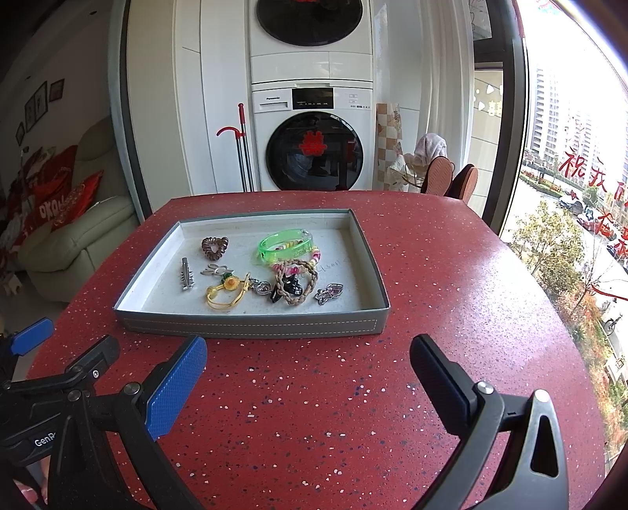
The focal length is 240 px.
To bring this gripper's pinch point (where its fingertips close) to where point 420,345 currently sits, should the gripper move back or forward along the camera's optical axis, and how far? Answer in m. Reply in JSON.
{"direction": "back", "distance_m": 0.041}

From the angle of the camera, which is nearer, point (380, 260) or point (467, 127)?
point (380, 260)

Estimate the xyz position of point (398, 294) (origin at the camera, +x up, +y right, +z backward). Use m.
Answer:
(-0.031, 0.106, -0.265)

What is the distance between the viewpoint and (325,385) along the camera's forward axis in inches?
7.25

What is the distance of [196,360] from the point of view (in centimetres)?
9.1

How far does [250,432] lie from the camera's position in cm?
15.0

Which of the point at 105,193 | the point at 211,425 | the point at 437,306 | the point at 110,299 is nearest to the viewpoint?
the point at 211,425

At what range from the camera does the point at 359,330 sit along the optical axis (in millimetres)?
217

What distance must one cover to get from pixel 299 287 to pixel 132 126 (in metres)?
1.14

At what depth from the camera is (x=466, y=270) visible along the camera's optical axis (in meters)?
0.29

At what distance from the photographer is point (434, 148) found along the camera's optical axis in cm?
80.8

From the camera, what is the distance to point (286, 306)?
0.25m

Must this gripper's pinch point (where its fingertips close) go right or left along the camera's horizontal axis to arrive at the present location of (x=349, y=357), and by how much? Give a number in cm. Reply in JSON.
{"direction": "right", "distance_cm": 3.8}

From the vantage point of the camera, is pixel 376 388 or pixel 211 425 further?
pixel 376 388

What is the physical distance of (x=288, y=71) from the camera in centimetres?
86.1

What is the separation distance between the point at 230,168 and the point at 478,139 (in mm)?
1447

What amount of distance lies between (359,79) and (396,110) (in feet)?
0.91

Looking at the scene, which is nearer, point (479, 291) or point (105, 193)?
point (479, 291)

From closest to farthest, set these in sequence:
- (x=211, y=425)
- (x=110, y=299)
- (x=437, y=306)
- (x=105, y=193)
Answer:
(x=211, y=425)
(x=437, y=306)
(x=110, y=299)
(x=105, y=193)

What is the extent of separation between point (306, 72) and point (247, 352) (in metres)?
1.20

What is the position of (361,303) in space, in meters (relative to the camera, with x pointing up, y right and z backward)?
(-0.038, 0.058, -0.251)

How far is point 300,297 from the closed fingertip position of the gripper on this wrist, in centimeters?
12.3

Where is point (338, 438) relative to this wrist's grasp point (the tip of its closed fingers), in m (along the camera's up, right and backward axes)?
(-0.090, 0.022, -0.017)

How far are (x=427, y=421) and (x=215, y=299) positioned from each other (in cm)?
24.8

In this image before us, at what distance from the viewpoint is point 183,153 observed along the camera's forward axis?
85.4 cm

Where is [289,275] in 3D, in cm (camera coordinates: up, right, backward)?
(-0.9, -2.0, -28.0)

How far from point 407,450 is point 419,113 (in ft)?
4.54
